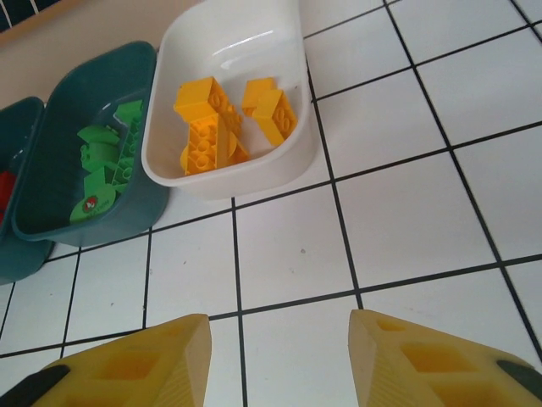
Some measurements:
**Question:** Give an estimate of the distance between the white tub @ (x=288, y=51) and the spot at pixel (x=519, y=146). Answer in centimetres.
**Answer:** 25.7 cm

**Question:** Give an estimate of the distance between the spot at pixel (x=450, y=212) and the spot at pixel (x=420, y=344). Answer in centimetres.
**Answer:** 21.5 cm

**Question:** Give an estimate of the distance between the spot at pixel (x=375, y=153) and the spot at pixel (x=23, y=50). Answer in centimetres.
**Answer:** 51.3 cm

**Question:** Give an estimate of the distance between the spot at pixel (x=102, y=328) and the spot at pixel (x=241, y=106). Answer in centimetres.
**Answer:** 26.6 cm

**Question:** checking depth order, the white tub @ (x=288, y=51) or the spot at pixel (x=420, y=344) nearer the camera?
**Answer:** The spot at pixel (x=420, y=344)

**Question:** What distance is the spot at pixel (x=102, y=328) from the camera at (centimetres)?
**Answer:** 32.9 cm

